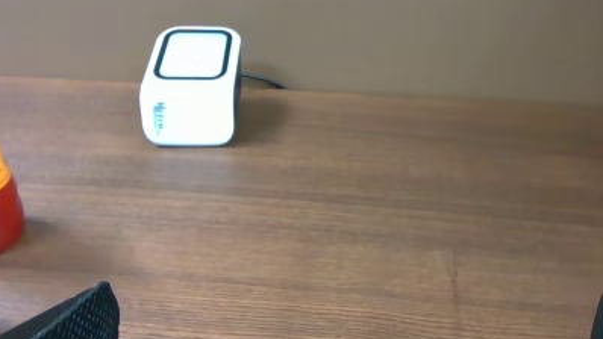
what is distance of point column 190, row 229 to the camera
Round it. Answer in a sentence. The depth is 40 cm.
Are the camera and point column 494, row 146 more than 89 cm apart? Nope
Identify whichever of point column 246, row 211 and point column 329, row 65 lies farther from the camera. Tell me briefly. Point column 329, row 65, by depth.
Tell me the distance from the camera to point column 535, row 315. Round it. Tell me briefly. Roughly 31 cm from the viewpoint.
